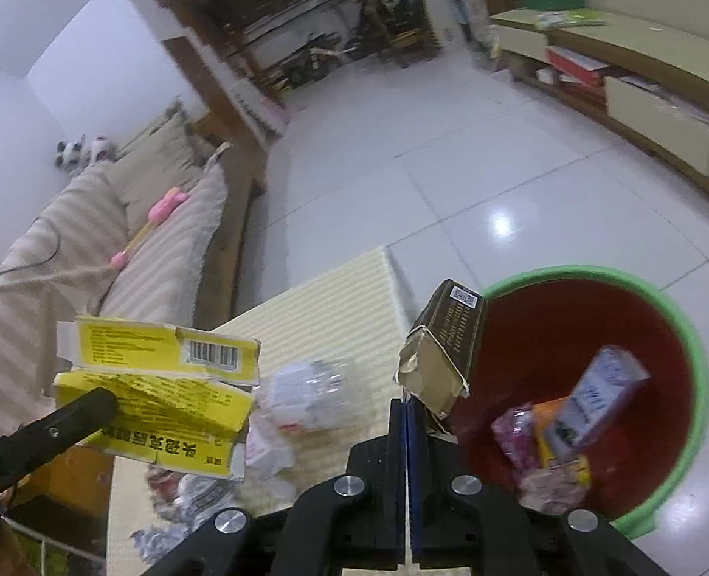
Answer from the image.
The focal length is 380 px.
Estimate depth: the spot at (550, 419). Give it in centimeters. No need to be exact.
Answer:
about 39 cm
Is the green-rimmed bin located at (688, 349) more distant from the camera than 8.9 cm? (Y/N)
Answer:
Y
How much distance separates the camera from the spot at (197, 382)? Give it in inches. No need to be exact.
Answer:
about 7 in
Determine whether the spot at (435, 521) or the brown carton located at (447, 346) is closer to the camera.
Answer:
the spot at (435, 521)
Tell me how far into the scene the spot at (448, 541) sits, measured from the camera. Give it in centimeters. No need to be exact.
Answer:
about 6 cm
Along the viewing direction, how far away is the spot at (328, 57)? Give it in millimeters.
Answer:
about 3705 mm
